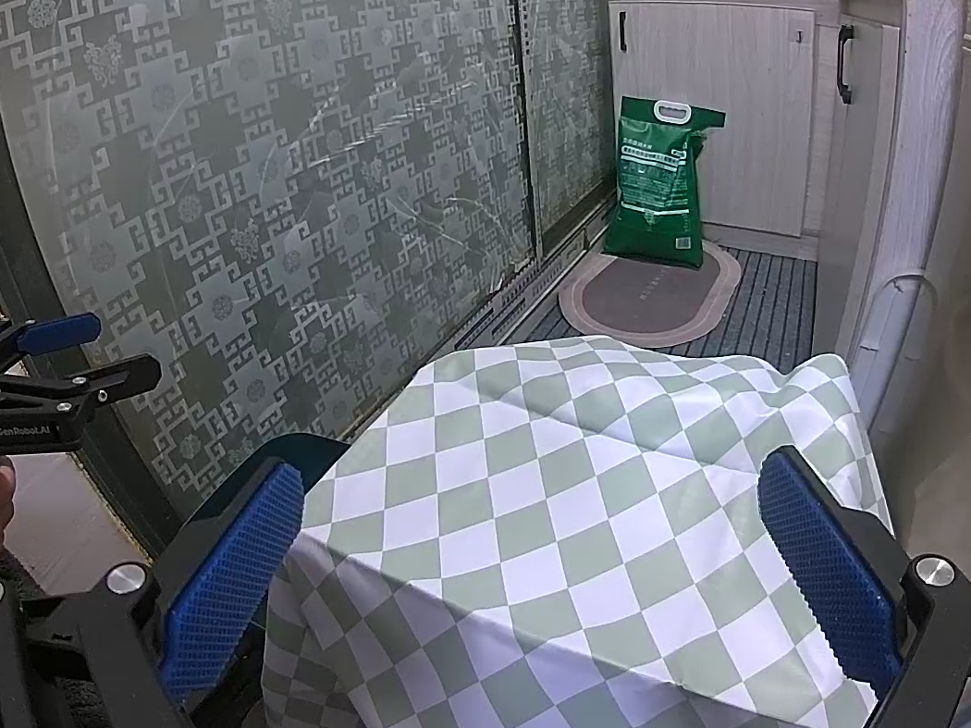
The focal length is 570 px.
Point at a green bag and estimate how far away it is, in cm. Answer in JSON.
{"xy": [660, 137], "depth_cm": 139.0}
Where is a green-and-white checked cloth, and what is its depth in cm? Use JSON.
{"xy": [537, 600], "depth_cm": 23.1}
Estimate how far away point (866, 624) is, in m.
0.063
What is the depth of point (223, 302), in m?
0.562
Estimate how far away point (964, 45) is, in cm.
33.8
